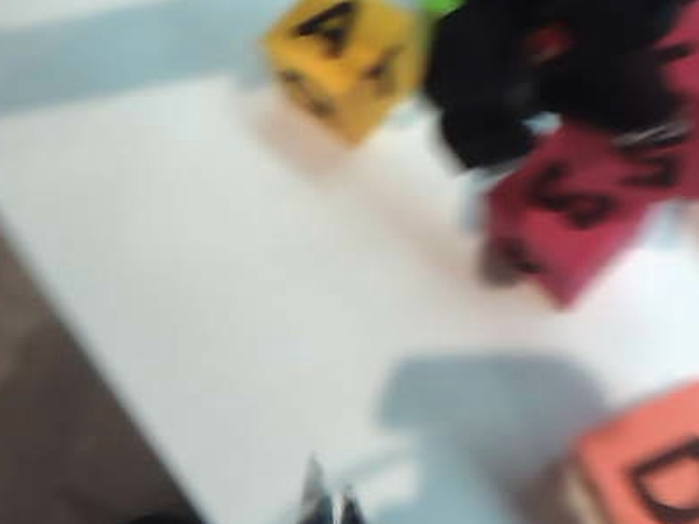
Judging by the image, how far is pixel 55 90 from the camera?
0.431 metres

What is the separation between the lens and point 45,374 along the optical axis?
1209 millimetres

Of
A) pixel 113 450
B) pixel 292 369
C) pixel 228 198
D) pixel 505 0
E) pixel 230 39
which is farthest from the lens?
pixel 113 450

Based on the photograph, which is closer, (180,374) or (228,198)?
(180,374)

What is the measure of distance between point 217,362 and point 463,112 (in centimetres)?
25.3

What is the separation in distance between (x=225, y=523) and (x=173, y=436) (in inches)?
1.70

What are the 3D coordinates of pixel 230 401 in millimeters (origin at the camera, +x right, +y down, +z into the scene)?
(-51, 60, 359)

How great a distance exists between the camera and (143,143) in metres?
0.410

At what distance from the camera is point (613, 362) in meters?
0.333

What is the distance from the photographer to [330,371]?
1.163ft

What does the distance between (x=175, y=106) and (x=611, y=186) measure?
0.247m

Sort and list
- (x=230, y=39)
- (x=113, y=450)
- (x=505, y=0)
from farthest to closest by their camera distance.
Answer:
1. (x=113, y=450)
2. (x=230, y=39)
3. (x=505, y=0)

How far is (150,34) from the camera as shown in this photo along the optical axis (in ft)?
1.416

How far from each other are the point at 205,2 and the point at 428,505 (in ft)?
0.922

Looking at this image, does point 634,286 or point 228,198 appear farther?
point 228,198

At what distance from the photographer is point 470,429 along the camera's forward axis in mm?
336

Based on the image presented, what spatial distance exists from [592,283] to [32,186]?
0.277m

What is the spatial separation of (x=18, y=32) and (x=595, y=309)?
34.0 cm

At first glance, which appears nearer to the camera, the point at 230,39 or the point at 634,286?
the point at 634,286

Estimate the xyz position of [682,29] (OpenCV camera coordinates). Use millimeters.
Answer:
(93, -65, 215)

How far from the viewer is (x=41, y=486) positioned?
116.2 centimetres

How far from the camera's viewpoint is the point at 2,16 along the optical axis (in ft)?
1.491

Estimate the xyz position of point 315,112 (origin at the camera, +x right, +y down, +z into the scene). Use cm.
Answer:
(-1.7, -7.2, 38.3)
